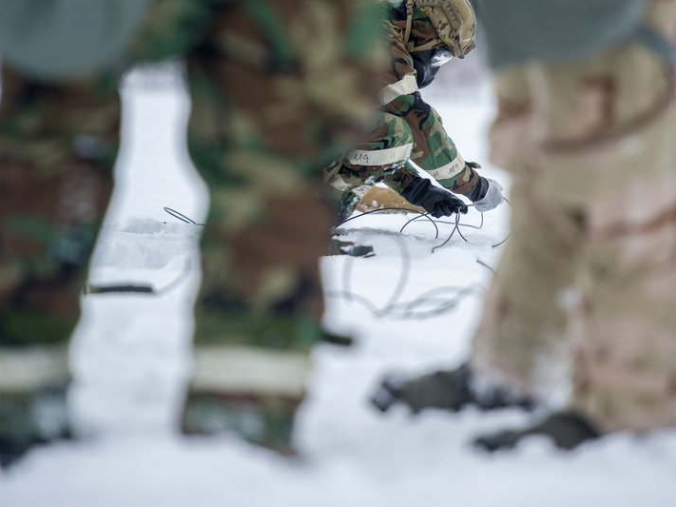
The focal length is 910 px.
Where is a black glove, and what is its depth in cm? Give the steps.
Location: (433, 198)
Edge pixels: (405, 187), (466, 210)
Size in pixels = sqrt((466 - 405)^2 + (210 - 187)^2) = 65 px
Actual size: about 22.4 cm
Distance from the camera = focal length * actual size / size in pixels = 910 * 22.4 / 65 = 313.6 cm
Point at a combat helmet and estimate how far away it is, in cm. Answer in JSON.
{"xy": [443, 14], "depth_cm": 302.0}
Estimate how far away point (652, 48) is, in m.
1.455
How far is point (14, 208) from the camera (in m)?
1.435
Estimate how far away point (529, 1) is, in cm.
145.8
